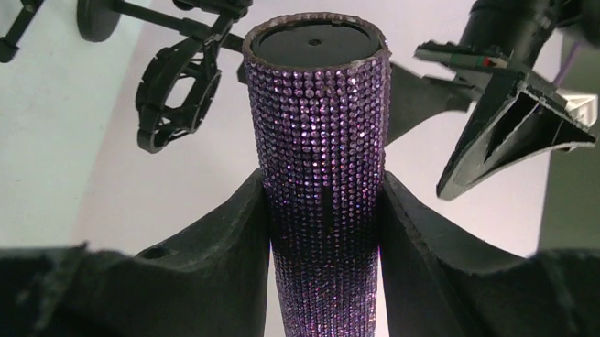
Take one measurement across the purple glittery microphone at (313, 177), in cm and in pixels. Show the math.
True size ≈ 3.2 cm
Edges: (264, 177), (382, 177)
Size in pixels = 382 − 264 = 118 px
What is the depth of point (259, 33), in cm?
9.8
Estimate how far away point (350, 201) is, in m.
0.105
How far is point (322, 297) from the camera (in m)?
0.122
